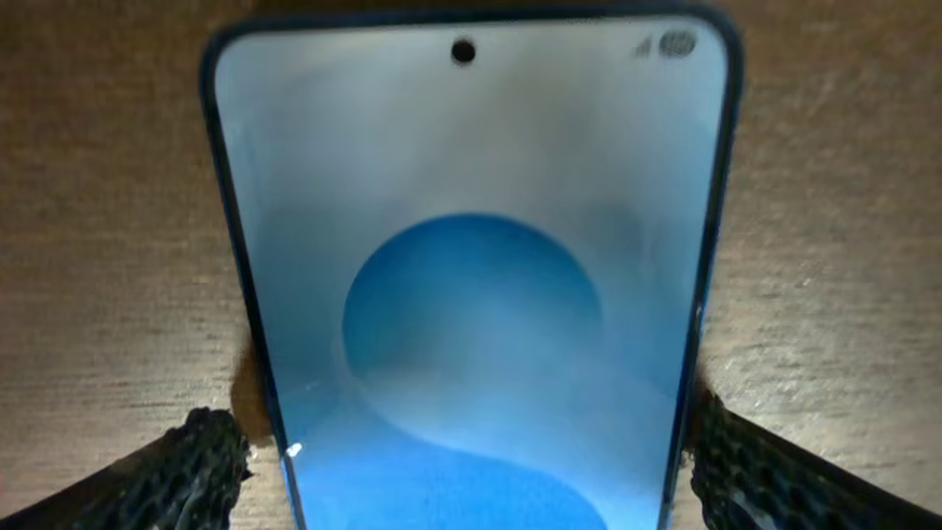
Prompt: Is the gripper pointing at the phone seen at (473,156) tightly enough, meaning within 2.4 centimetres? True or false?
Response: false

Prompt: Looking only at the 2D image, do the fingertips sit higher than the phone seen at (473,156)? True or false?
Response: false

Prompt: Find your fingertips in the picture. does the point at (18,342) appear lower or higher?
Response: higher

